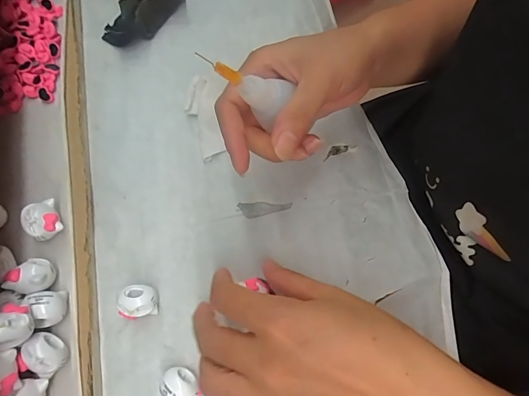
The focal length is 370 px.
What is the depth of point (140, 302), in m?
0.234
